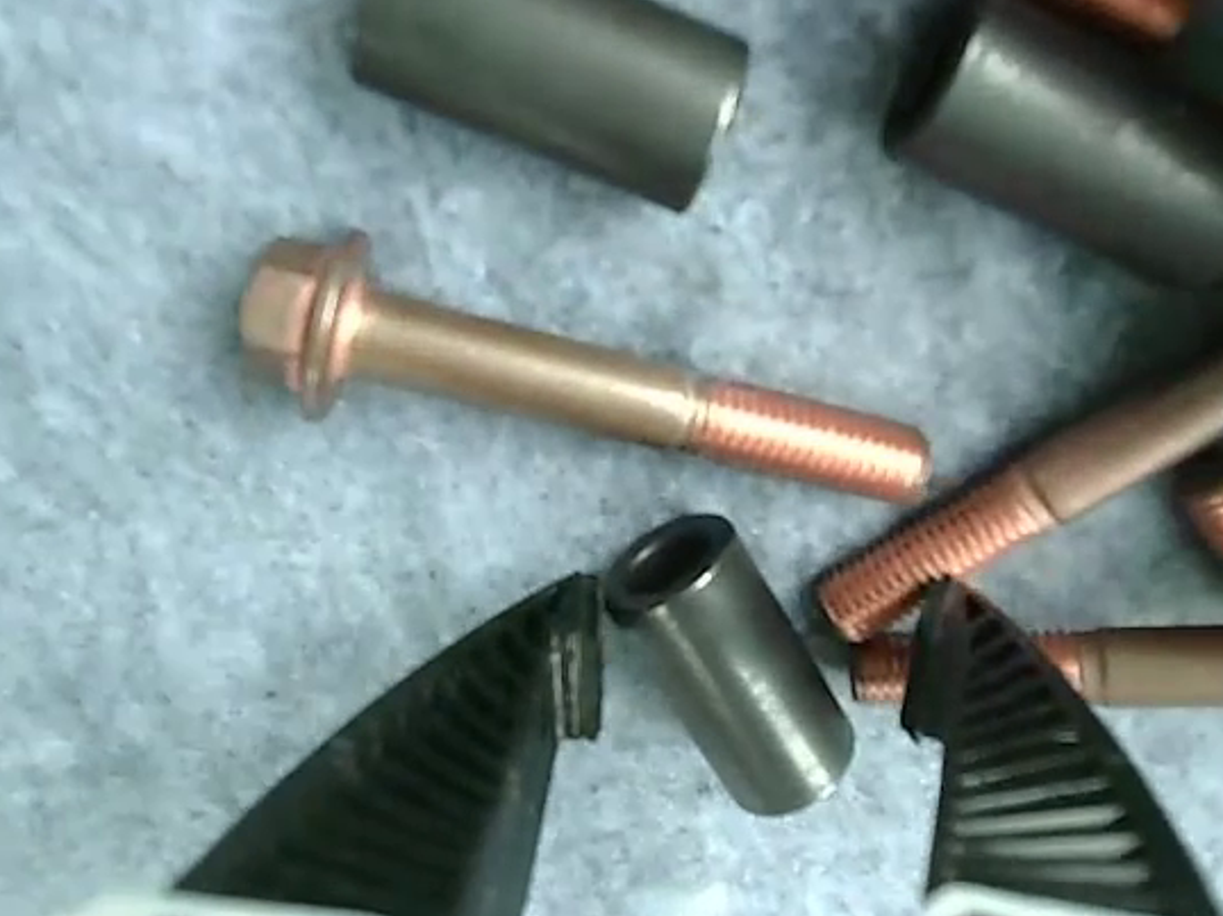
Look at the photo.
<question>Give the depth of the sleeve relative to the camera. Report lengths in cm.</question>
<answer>It's about 11.3 centimetres away.</answer>
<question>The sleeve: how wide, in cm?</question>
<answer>Close to 1.6 centimetres.</answer>
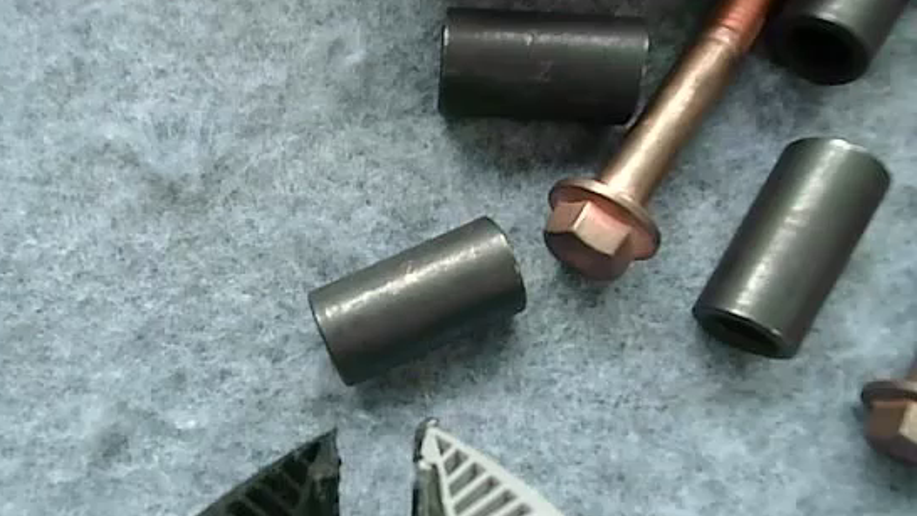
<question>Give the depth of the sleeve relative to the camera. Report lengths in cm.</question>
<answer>It's about 12.5 centimetres away.</answer>
